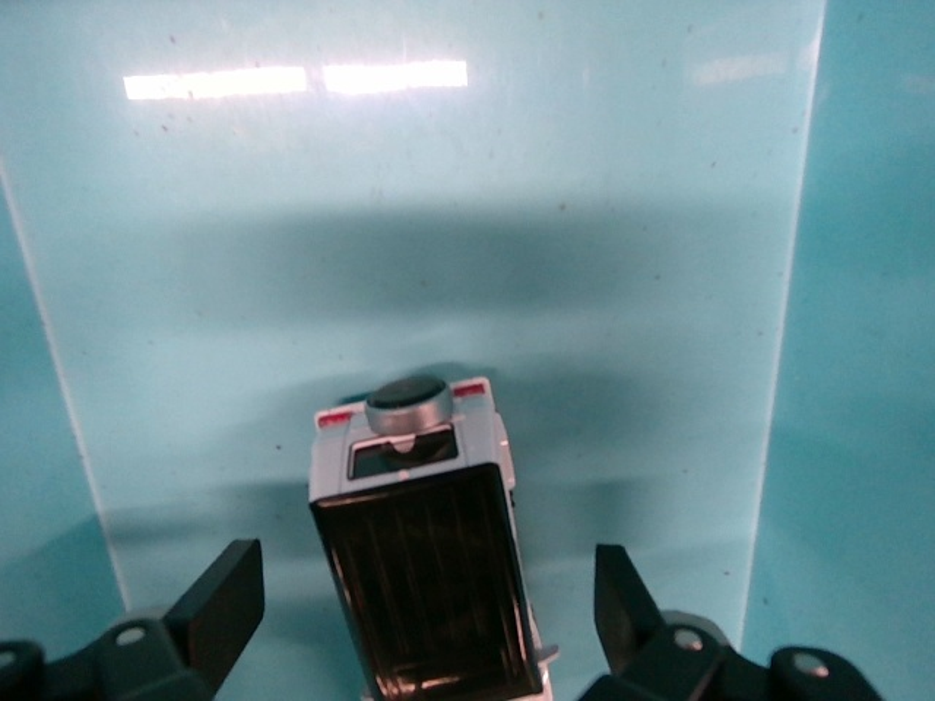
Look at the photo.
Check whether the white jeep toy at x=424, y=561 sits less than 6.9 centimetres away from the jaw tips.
Yes.
